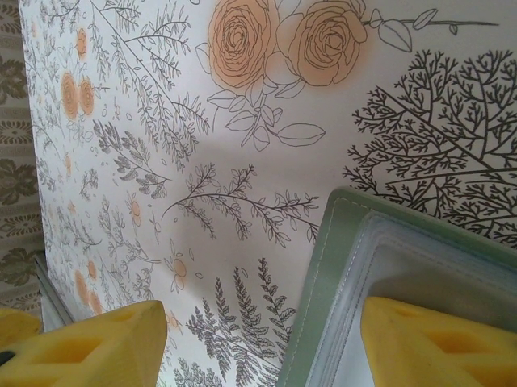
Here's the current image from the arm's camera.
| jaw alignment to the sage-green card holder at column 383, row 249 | Right by 3.5 centimeters, up by 1.8 centimeters. |
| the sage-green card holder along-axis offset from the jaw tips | 0.7 centimeters. |
